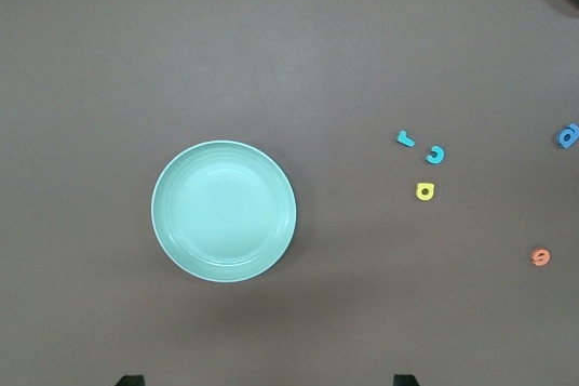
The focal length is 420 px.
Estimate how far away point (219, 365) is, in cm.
64.9
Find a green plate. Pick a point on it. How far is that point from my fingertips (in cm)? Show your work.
Where the fingertips would meet: at (270, 383), depth ≈ 16.4 cm
Green plate: at (223, 198), depth ≈ 59.4 cm
Forward = object depth − fingertip depth = 59.4 − 16.4 = 43.0 cm
Right of the fingertips ≈ -9.5 cm
Down from the fingertips ≈ -10.0 cm
Straight-line distance = √(forward² + right² + down²) = √(43.0² + (-9.5)² + (-10.0)²) = 45.2 cm
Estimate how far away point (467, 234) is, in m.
0.630
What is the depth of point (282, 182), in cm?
57.8
